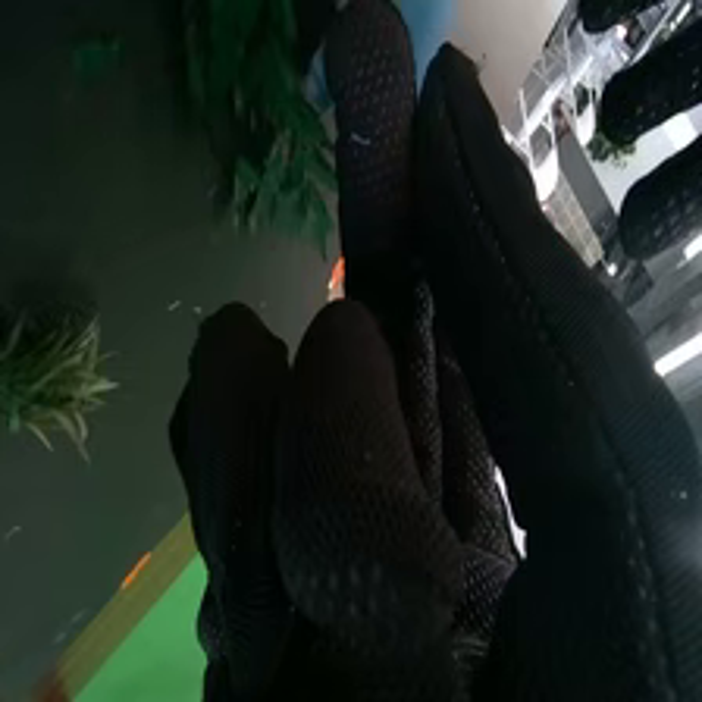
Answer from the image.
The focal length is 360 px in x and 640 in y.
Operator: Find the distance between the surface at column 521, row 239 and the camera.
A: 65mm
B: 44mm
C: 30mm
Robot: A
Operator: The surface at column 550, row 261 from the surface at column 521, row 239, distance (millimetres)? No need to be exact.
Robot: 5mm.
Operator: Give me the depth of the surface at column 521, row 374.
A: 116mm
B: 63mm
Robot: B
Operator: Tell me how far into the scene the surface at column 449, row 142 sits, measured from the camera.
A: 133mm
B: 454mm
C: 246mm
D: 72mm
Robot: D
